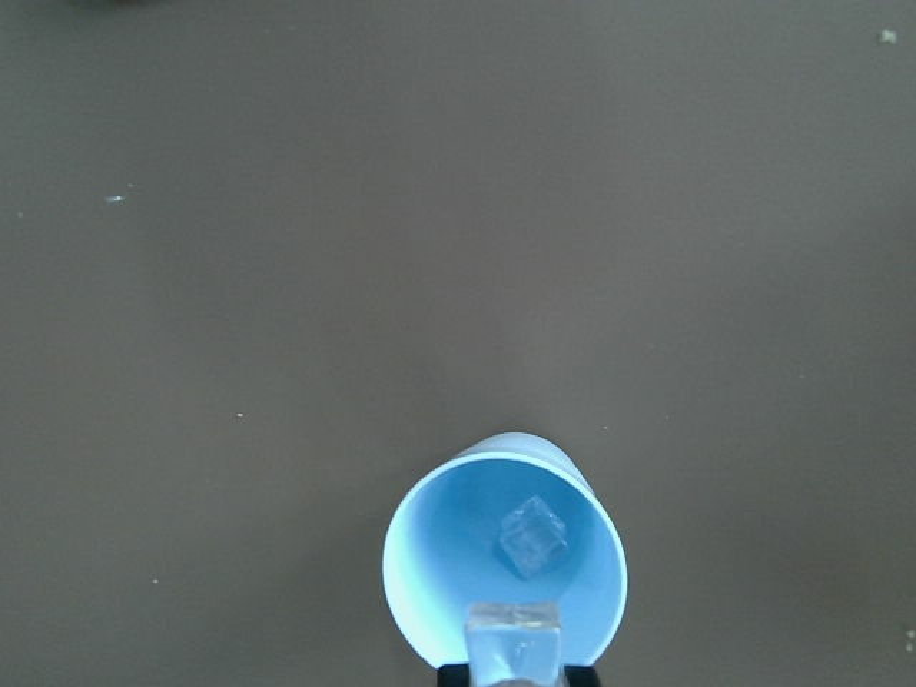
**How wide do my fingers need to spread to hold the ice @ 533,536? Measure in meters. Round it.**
0.03 m

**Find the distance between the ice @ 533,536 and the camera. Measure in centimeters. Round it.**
28 cm

